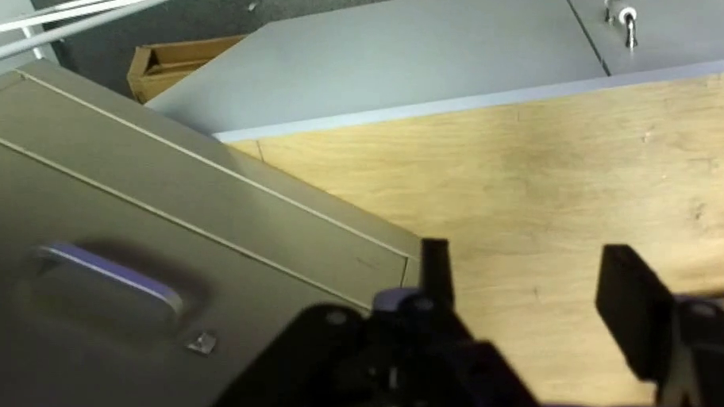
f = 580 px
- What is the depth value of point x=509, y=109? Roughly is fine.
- 555 millimetres or so.
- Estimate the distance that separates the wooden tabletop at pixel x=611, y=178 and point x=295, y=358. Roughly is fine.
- Straight line: 530 millimetres.
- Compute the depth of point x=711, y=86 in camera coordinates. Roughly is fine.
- Maybe 503 millimetres.
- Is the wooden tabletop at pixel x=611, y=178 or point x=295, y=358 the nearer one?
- Going with point x=295, y=358.
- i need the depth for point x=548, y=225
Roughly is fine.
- It's about 603 millimetres away.
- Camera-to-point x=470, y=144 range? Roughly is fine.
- I'd estimate 580 millimetres.
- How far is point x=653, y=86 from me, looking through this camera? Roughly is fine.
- About 514 millimetres.
